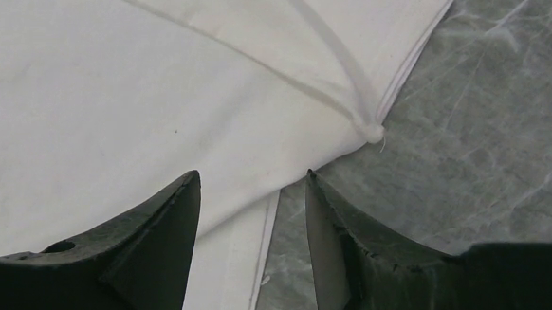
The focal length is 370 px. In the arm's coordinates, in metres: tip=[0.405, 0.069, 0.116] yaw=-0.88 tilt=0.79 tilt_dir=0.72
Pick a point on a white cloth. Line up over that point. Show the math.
White cloth: pixel (91, 99)
Where the gripper would land: (263, 149)
Gap right in the image ≈ -0.116 m
Gap up in the image ≈ 0.034 m
Image right, in the arm's axes = (cos(yaw), sin(yaw)) = (cos(-0.88), sin(-0.88)) = (0.637, -0.771)
Image up, in the arm's axes = (-sin(yaw), cos(yaw)) = (0.771, 0.637)
Move = gap right · image right + gap up · image up = -0.116 · (0.637, -0.771) + 0.034 · (0.771, 0.637) = (-0.048, 0.111) m
Target = tip + move = (0.405, 0.069) + (-0.048, 0.111) = (0.357, 0.180) m
Length of the move = √((-0.048)² + 0.111²) = 0.121 m
Lined up to begin with (within 0.02 m)? 0.121 ≥ 0.02, so no
